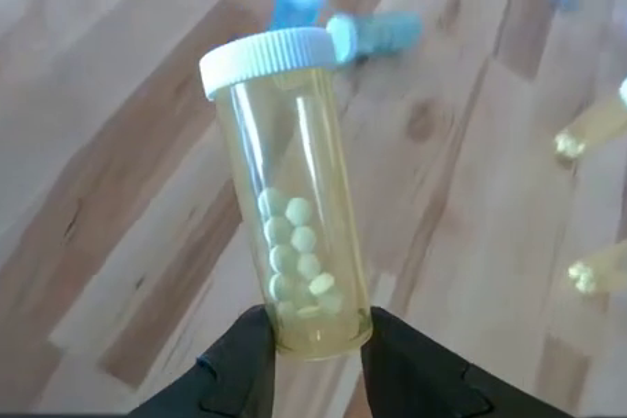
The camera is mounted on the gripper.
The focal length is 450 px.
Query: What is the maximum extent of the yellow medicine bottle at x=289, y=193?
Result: approx. 0.065 m
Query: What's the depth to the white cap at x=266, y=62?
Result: approx. 0.084 m
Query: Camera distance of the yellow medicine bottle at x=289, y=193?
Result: approx. 0.090 m
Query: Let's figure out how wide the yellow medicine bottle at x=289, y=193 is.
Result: approx. 0.023 m
